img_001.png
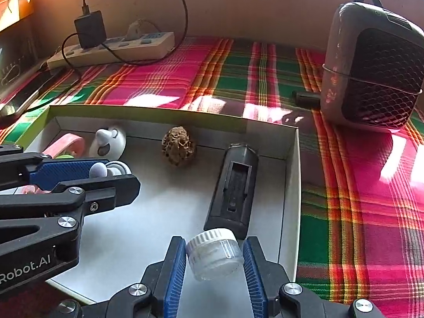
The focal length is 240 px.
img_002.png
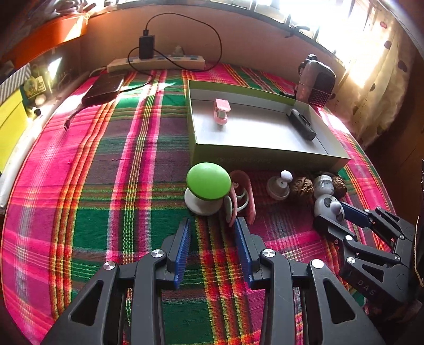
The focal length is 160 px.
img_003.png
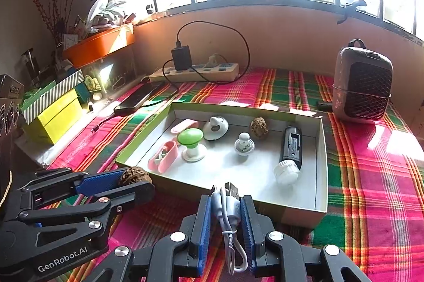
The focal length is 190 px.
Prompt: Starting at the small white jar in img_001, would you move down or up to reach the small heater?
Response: up

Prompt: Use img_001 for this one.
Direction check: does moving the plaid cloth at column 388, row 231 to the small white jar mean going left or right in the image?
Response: left

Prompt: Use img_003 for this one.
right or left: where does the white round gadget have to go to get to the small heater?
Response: right

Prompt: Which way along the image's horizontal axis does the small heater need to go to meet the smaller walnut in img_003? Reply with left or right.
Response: left

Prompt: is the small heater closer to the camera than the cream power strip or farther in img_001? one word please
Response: closer

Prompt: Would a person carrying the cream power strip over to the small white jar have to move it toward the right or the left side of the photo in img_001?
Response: right

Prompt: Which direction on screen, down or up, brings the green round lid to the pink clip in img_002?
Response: up

